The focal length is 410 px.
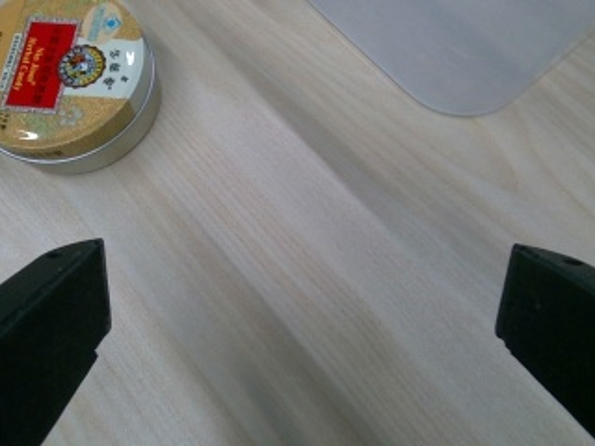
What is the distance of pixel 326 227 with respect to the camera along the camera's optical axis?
0.497 feet

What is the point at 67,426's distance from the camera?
127mm

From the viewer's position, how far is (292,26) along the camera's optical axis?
17.5 cm

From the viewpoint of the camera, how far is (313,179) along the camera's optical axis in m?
0.156

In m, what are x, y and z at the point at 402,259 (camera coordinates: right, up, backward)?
(0.038, -0.013, -0.150)

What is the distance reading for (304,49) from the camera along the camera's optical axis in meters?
0.172

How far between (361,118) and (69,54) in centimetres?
11.3

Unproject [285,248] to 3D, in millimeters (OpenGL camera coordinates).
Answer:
(-5, -9, -149)

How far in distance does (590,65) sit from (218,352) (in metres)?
0.189

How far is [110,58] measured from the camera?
5.52 inches

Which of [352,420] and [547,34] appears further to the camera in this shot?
[547,34]

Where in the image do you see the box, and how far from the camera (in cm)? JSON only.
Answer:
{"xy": [463, 47], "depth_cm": 17.7}

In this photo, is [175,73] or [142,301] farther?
[175,73]

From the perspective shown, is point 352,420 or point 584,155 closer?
point 352,420

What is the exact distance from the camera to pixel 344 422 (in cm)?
13.4

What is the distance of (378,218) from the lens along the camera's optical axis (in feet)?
0.504

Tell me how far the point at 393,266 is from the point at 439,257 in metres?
0.017

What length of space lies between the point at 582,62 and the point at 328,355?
0.527ft
